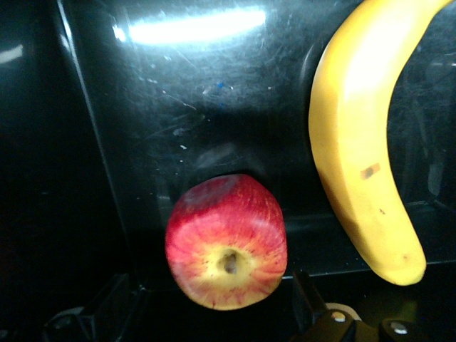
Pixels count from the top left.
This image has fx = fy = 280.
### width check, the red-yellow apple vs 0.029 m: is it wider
Yes.

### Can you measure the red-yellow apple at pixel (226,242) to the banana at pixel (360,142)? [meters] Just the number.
0.088

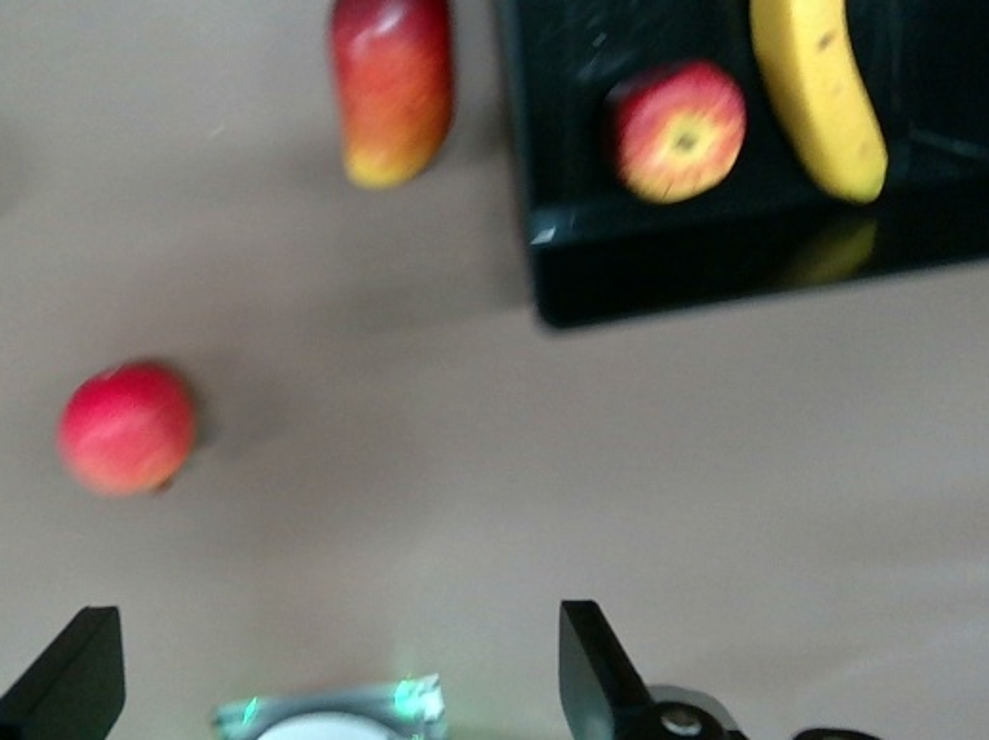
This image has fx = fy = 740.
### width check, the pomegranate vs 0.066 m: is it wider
Yes.

